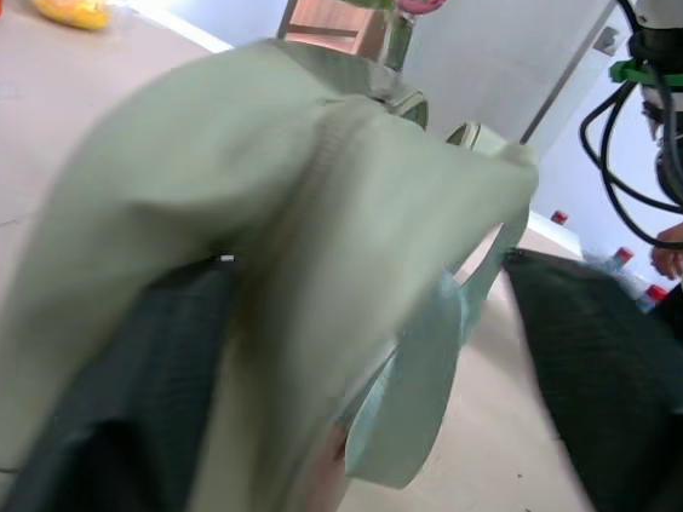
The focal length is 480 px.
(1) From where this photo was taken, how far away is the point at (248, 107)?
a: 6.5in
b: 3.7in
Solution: b
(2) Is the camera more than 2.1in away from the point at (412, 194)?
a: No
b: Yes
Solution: b
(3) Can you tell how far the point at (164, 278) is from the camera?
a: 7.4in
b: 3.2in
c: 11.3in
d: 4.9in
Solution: b
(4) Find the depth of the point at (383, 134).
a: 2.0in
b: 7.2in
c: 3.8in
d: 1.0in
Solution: c
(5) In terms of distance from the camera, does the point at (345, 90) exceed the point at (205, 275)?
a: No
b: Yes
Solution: b
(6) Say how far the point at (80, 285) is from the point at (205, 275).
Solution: 0.8in
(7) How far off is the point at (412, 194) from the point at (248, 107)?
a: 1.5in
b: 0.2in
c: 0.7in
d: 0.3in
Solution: a
